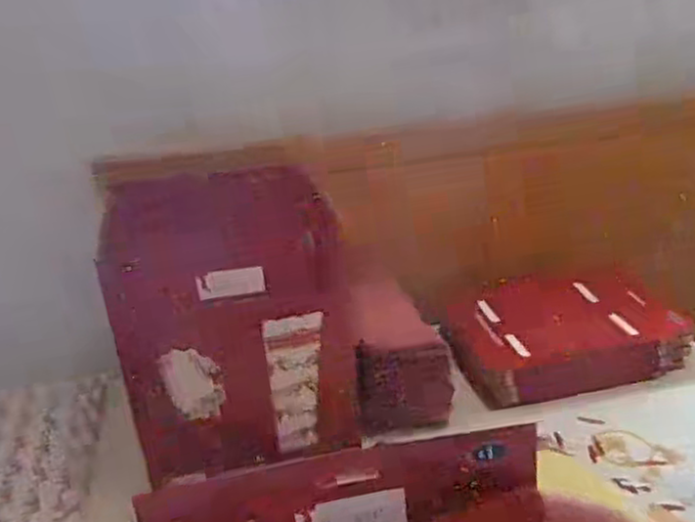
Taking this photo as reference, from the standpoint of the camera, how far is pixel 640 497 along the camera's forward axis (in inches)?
23.69

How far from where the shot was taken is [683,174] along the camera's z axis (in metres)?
0.94

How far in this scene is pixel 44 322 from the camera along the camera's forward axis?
2.627ft

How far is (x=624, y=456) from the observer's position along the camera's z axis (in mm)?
665

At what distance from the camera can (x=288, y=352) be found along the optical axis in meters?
0.66
